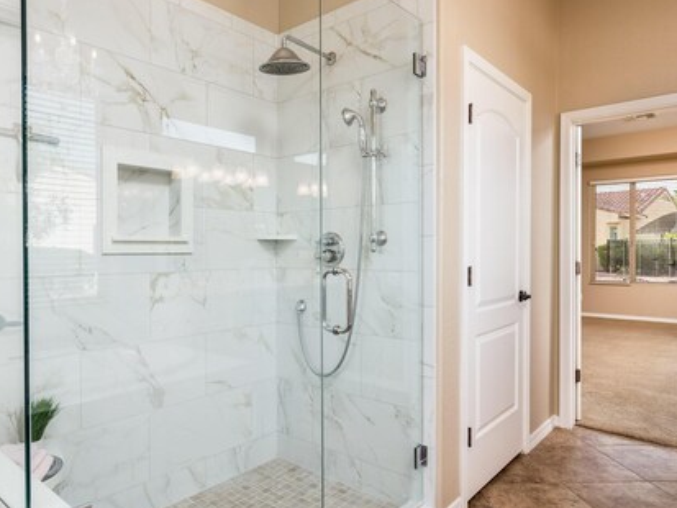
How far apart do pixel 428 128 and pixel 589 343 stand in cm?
567

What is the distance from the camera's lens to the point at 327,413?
2.12 m

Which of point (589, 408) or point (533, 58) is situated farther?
point (589, 408)

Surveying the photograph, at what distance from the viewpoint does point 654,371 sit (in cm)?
528

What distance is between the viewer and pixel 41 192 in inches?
59.7

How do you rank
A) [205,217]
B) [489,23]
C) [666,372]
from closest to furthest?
[205,217] → [489,23] → [666,372]

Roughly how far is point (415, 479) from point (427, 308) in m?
0.76

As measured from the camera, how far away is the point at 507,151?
2907 millimetres

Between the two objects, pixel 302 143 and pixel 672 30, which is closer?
pixel 302 143

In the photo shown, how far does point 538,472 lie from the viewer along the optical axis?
111 inches

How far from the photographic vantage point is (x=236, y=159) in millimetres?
2337

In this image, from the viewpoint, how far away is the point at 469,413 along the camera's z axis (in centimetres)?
243

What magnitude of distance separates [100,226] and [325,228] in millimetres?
895

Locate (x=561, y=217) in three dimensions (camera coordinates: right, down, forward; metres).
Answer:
(1.49, -0.23, 3.61)

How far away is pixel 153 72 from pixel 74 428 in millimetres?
1494

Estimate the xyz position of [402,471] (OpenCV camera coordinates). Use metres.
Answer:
(0.28, 0.97, 2.19)

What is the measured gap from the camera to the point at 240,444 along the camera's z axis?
2.27 metres

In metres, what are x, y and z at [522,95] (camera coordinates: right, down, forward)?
(1.04, -0.90, 3.10)

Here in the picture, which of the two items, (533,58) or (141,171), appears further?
(533,58)

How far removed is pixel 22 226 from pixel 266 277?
1306 millimetres

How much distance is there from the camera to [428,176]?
2.28 metres

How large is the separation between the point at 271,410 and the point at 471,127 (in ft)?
5.42

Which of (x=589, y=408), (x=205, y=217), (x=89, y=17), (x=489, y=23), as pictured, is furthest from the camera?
(x=589, y=408)
